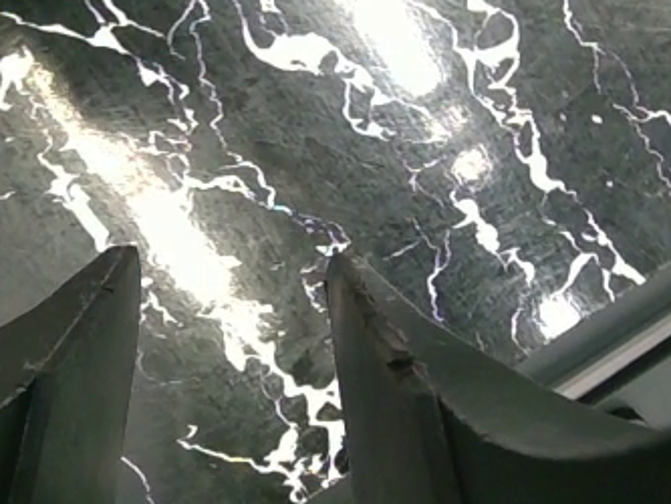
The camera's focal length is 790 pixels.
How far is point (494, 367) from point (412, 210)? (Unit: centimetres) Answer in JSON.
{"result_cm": 23.1}
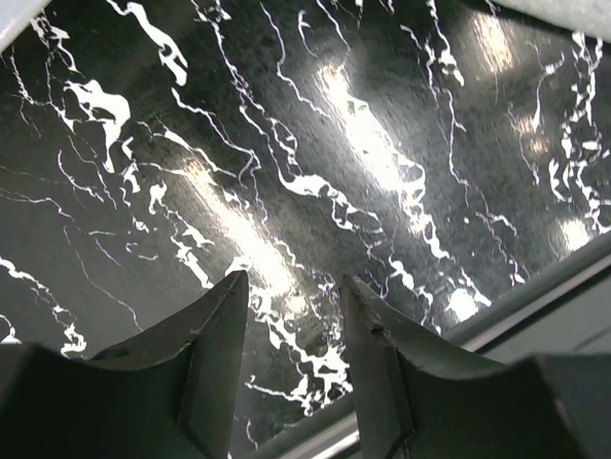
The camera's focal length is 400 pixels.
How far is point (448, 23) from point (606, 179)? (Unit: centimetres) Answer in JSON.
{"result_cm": 18.3}
